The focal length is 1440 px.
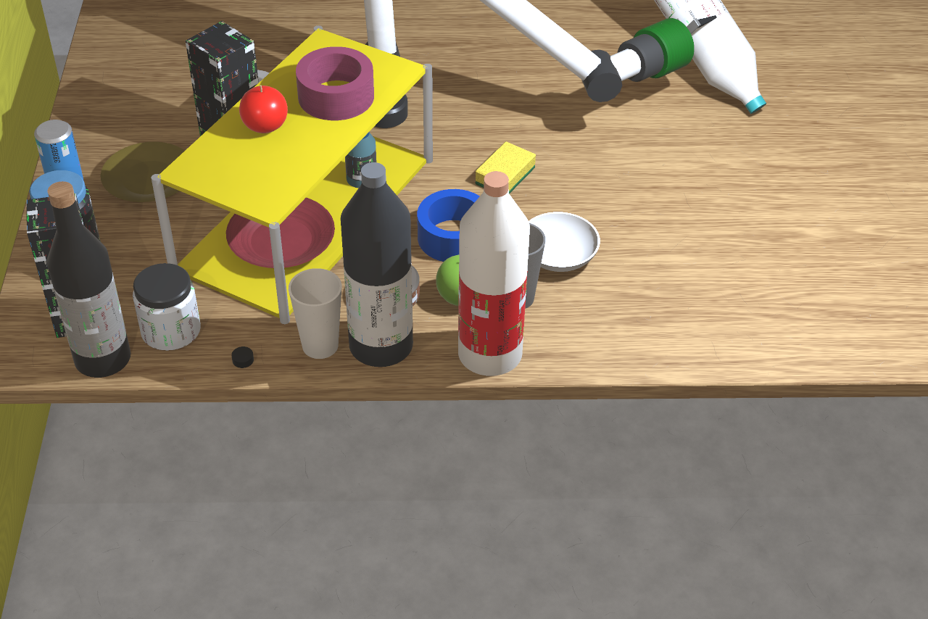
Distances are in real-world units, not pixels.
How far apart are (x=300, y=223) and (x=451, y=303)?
278mm

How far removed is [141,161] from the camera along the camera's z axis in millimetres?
2236

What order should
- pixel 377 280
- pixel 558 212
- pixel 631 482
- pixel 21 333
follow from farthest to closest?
pixel 631 482, pixel 558 212, pixel 21 333, pixel 377 280

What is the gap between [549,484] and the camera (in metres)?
2.580

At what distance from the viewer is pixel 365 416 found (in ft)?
8.806

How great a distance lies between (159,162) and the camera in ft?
7.336

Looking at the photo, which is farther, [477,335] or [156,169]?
[156,169]

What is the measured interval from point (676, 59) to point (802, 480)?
823 mm

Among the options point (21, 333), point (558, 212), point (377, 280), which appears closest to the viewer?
point (377, 280)

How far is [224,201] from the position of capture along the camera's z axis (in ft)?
6.277

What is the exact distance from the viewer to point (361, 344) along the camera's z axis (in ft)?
6.337

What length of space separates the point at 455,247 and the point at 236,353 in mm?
352

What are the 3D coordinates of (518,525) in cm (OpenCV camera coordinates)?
(9.5, 37.6, 251.8)

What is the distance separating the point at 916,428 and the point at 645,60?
94.1cm

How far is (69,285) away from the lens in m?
1.810

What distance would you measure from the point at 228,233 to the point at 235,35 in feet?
0.986

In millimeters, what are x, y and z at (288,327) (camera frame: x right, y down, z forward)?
(-243, 25, 2003)

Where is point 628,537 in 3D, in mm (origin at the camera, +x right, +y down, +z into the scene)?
(284, 395, 2502)

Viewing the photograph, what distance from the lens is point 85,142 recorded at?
89.53 inches

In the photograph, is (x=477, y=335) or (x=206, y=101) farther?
(x=206, y=101)

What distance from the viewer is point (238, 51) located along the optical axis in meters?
2.120

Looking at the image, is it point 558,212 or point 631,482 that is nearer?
point 558,212

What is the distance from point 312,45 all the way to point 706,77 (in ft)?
2.107
